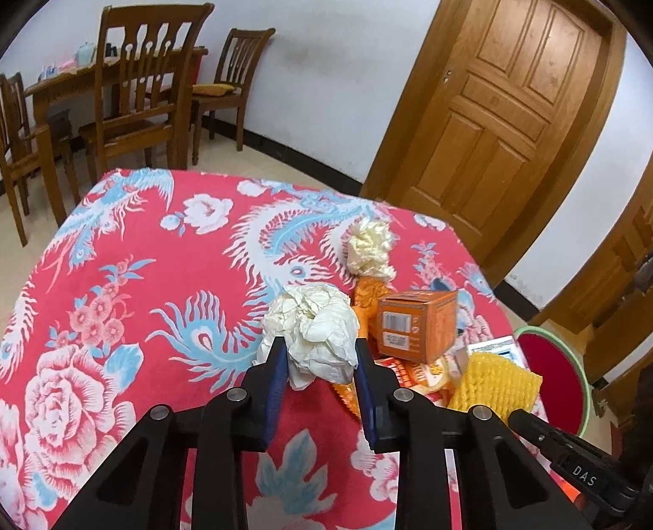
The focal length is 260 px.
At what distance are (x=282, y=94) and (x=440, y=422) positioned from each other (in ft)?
5.892

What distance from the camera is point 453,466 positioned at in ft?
0.422

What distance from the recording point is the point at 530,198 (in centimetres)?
112.7

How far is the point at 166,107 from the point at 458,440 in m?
1.145

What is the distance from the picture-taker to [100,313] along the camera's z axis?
0.475ft

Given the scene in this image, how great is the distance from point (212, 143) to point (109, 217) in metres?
1.793

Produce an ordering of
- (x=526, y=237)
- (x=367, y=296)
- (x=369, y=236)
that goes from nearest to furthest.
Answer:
1. (x=367, y=296)
2. (x=369, y=236)
3. (x=526, y=237)

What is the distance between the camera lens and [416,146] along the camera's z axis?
1.384m

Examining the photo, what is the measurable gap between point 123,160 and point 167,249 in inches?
66.67

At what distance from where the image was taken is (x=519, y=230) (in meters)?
1.151

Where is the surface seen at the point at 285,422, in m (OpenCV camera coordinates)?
(-0.026, 0.101, 0.144)

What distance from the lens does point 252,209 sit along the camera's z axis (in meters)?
0.290

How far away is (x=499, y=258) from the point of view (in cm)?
125.0

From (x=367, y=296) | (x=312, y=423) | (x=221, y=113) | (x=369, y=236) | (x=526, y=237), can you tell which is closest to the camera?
(x=312, y=423)

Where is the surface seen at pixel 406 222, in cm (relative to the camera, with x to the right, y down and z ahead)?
(12.3, -6.6, 38.4)

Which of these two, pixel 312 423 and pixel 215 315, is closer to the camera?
pixel 312 423

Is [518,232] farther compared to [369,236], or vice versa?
[518,232]

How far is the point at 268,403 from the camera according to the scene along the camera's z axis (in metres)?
0.072

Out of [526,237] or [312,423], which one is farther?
[526,237]

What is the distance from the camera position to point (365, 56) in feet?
3.477

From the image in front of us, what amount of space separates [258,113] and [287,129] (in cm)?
27.5

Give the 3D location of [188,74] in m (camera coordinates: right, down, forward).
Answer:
(-0.595, -0.849, 0.801)

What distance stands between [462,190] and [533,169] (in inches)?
18.62
